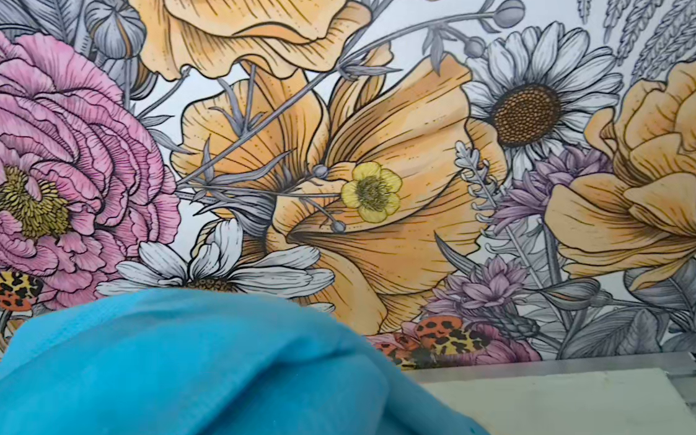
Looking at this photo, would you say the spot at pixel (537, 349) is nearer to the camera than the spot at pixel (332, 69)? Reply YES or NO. NO
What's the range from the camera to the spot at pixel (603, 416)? 48.6 centimetres
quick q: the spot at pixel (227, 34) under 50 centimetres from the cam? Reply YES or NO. YES
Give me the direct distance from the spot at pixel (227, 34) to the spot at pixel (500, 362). 48.3 centimetres
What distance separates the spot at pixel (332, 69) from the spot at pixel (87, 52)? 21.5 centimetres
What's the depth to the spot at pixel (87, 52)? 32.6 centimetres
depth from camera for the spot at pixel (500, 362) 56.4 centimetres
